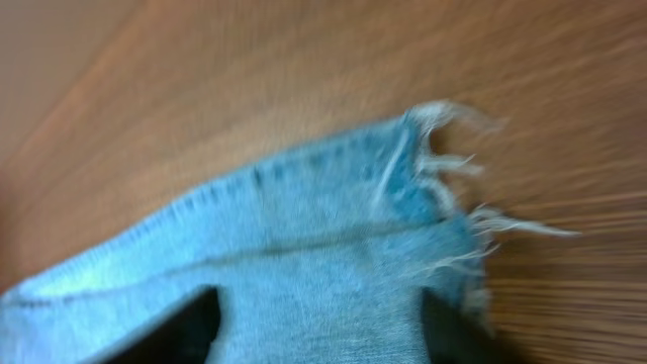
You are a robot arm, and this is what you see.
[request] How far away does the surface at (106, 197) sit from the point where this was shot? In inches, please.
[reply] 13 inches
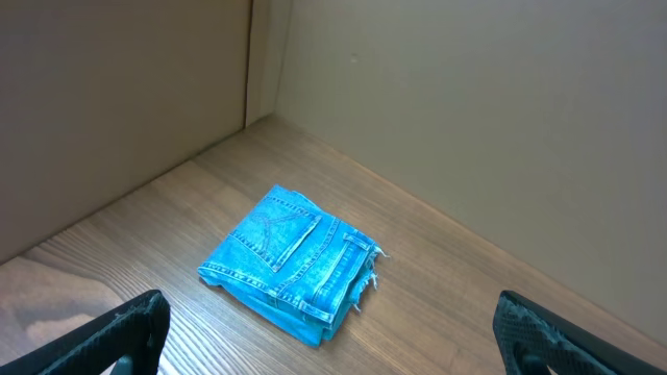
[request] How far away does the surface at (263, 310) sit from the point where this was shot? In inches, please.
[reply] 20 inches
